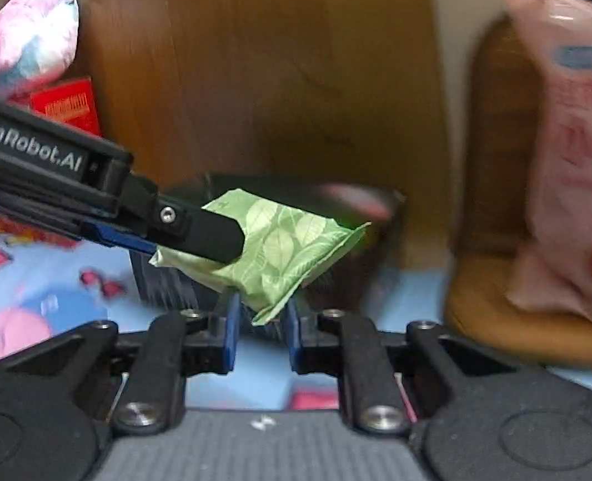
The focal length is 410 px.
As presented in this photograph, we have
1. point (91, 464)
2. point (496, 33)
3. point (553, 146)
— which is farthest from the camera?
point (496, 33)

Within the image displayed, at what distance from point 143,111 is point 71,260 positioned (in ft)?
0.647

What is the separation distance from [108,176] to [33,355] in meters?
0.051

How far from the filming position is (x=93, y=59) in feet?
1.497

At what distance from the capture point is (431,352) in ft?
0.259

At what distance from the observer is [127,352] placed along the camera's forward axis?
8.3 centimetres

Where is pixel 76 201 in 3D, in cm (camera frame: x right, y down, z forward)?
(-5.6, -0.9, 9.6)

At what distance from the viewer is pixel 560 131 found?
0.226 m

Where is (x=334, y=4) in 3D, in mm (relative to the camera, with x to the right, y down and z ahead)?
(35, -192, 301)

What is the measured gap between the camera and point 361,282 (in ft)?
0.841

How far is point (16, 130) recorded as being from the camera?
8.2cm

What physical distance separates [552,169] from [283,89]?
246 mm

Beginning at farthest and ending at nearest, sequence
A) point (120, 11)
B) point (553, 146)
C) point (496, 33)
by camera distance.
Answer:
point (120, 11) → point (496, 33) → point (553, 146)

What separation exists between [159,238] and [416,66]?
10.41 inches

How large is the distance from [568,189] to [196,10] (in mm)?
368

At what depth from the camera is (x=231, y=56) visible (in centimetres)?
37.1

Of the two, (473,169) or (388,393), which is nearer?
(388,393)

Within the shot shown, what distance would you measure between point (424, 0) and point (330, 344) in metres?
0.282

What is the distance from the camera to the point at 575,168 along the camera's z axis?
22.5 cm

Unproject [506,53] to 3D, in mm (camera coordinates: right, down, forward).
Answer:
(175, -145, 280)

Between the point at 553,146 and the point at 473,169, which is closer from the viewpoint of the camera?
the point at 553,146

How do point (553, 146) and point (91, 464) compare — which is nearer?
point (91, 464)

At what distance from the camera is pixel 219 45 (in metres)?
0.371
